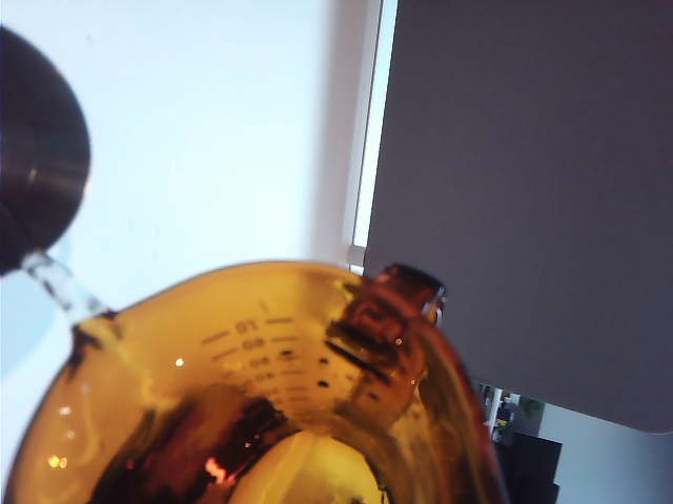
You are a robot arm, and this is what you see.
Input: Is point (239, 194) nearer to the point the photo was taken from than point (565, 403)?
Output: Yes.
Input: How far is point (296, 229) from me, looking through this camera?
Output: 42.2 centimetres.
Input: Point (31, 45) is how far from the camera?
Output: The depth is 19.7 centimetres.
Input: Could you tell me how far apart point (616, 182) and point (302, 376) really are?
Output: Somewhere around 40.0 centimetres.
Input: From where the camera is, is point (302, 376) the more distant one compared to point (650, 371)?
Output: No.
